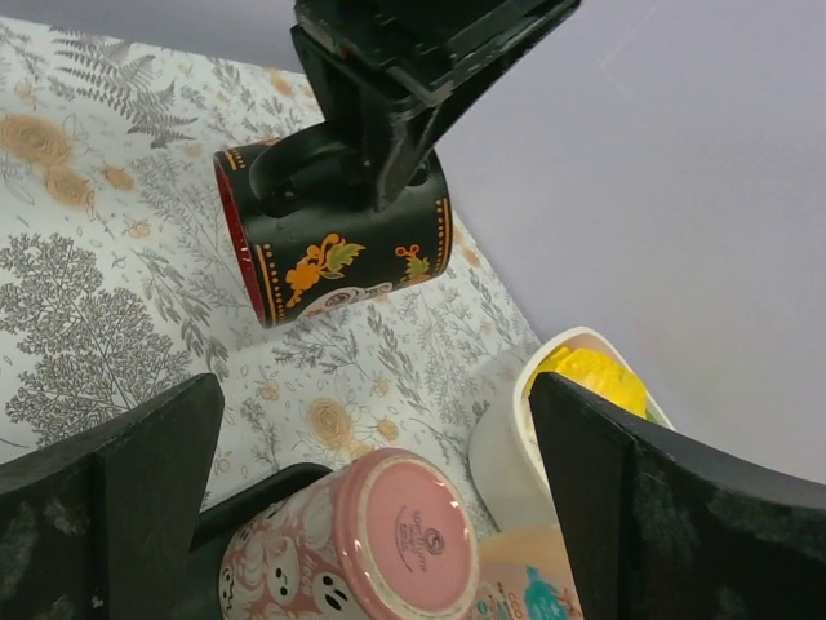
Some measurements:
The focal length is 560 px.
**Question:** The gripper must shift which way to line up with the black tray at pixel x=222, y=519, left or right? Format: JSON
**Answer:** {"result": "left"}

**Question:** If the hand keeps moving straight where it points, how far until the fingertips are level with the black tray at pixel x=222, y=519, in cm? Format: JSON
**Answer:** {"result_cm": 2.9}

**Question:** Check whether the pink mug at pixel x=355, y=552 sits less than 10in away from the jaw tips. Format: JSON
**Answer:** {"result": true}

